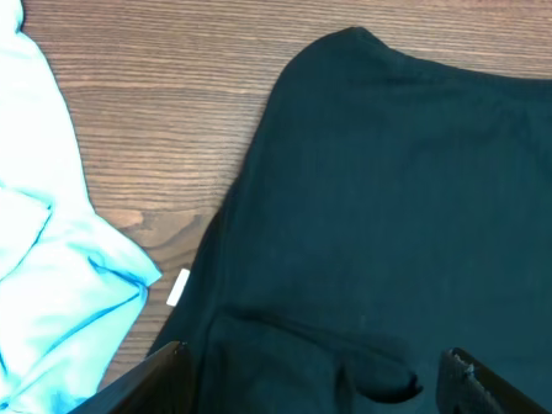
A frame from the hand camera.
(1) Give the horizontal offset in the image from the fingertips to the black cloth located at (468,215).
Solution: About 11.3 centimetres right.
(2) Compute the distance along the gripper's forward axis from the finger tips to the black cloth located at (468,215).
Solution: Still 20.1 centimetres.
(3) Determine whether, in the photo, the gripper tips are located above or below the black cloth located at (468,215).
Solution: The gripper tips appear below the black cloth located at (468,215) in the photo.
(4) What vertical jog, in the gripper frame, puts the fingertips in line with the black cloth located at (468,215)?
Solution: It's 5.4 centimetres down in the gripper's frame.
